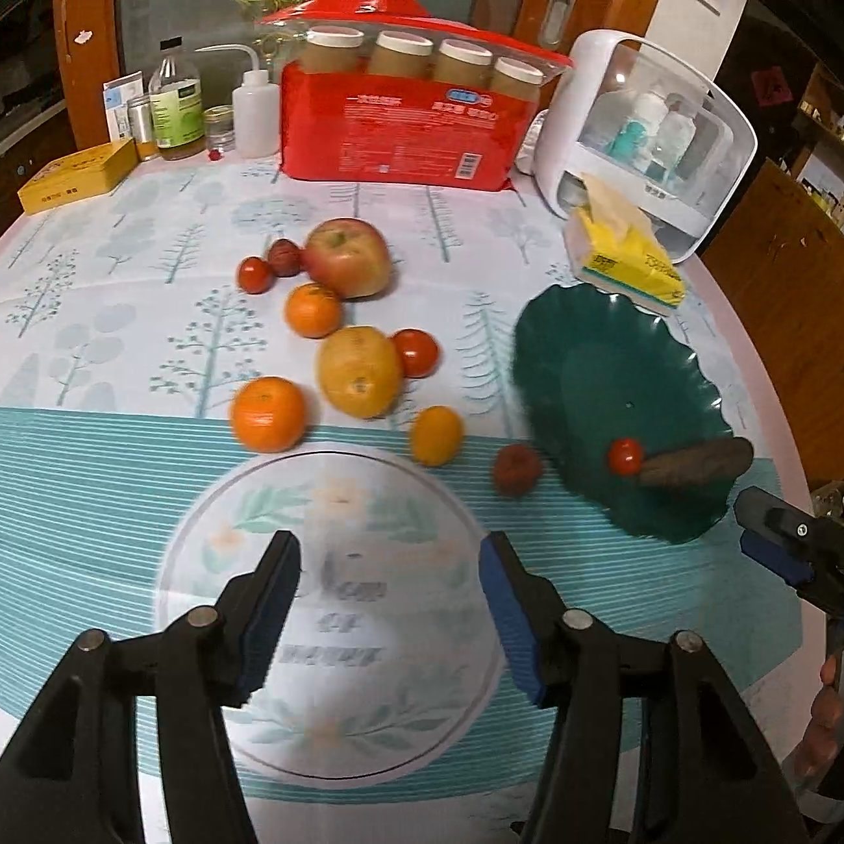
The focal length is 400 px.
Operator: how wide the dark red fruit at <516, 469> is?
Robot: 30 mm
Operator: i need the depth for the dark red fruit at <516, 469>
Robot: 228 mm
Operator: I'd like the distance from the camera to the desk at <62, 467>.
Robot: 210 mm
